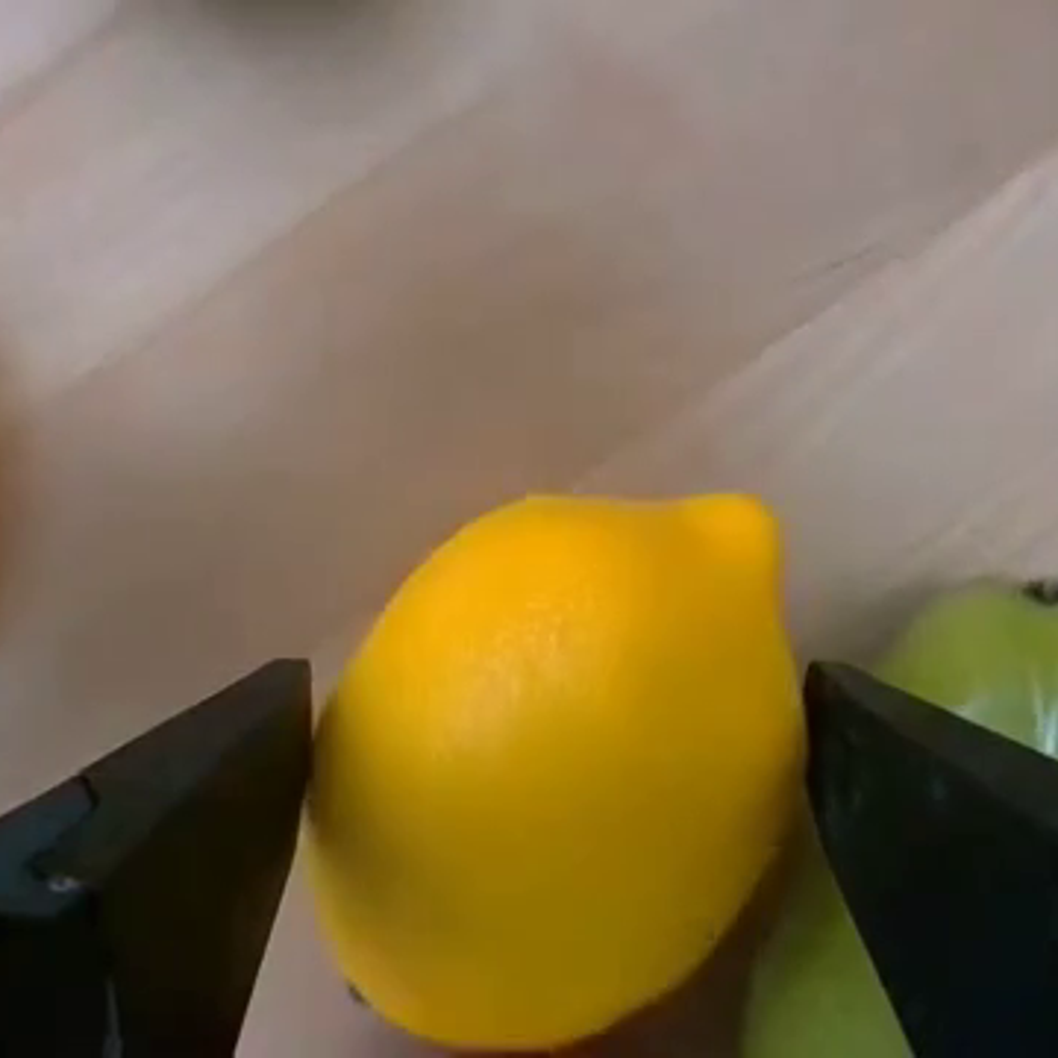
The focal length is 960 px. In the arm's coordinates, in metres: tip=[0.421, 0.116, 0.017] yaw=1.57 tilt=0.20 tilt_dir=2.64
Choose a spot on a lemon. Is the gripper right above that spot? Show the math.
Lemon: pixel (556, 759)
Where the gripper would land: (528, 704)
Offset right in the image ≈ -0.001 m
Offset up in the image ≈ 0.001 m
Image right, in the arm's axes = (cos(yaw), sin(yaw)) = (cos(1.57), sin(1.57)) = (0.001, 1.000)
Image up, in the arm's axes = (-sin(yaw), cos(yaw)) = (-1.000, 0.001)
Move = offset right · image right + offset up · image up = -0.001 · (0.001, 1.000) + 0.001 · (-1.000, 0.001) = (-0.001, -0.001) m
Goal = tip + move = (0.421, 0.116) + (-0.001, -0.001) = (0.420, 0.115) m
Distance to move = √((-0.001)² + (-0.001)²) = 0.001 m
Lined up (within 0.02 m)? 0.001 < 0.02, so yes
